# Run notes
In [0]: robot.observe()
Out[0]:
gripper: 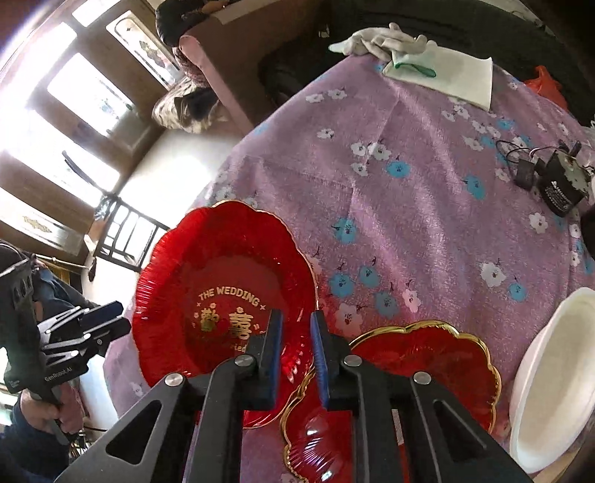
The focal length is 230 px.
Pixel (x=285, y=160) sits 24.5 cm from the camera.
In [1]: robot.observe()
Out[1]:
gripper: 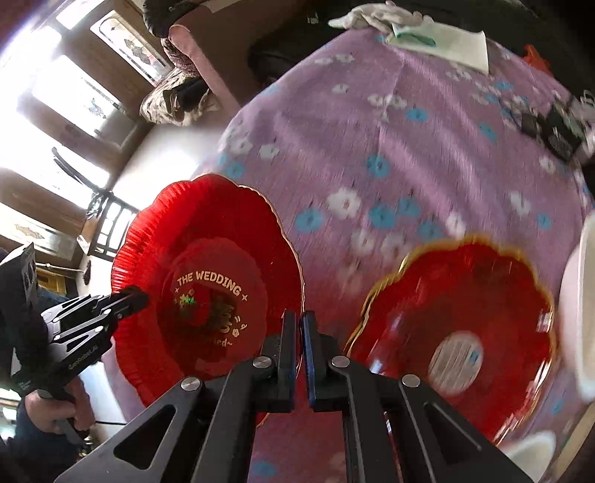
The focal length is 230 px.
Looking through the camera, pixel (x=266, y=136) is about 22.1 cm away.
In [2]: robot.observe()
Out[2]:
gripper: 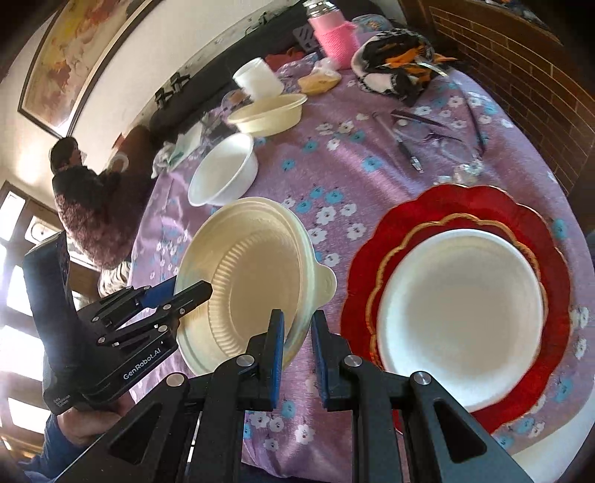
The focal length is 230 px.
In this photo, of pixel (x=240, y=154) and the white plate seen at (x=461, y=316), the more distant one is pixel (x=240, y=154).
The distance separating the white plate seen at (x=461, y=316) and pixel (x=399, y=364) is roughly 7.5 cm.
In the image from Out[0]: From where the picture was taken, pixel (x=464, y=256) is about 15.1 cm away.
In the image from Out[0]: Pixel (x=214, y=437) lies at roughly 4.3 cm from the camera.
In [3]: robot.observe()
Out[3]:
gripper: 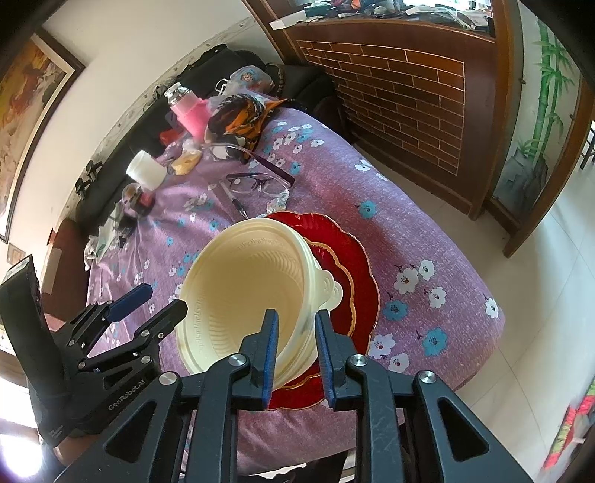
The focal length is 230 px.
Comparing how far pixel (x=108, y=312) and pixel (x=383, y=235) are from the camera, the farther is pixel (x=383, y=235).
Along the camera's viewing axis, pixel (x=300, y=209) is 31.0 cm out.
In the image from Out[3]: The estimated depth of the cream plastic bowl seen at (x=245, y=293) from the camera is 20.3 cm.
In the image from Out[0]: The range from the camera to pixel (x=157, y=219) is 160.7 cm.
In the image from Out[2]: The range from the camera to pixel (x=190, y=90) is 119.4 cm.
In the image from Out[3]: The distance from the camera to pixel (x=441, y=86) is 46.5 cm.
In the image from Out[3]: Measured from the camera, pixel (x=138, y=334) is 13.4 cm away.
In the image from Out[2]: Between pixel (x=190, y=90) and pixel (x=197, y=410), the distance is 182.6 cm.
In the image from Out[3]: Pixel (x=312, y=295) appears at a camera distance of 13.6 cm.
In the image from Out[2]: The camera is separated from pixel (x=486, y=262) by 13.6 cm.
